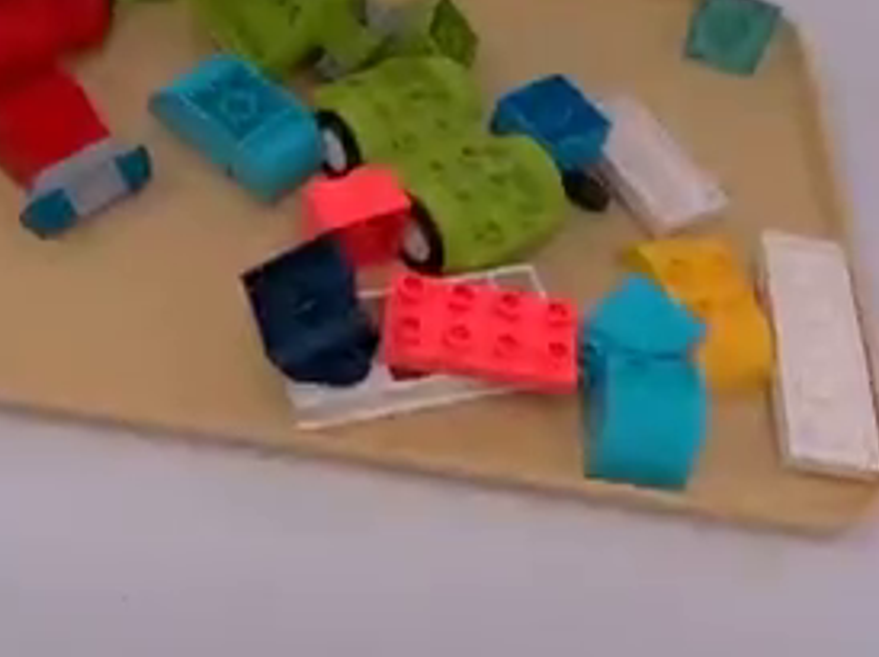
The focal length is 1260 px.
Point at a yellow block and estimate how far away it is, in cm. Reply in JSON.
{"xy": [700, 270], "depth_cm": 44.7}
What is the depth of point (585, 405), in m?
0.42
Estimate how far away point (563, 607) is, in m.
0.38
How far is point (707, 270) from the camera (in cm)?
44.7
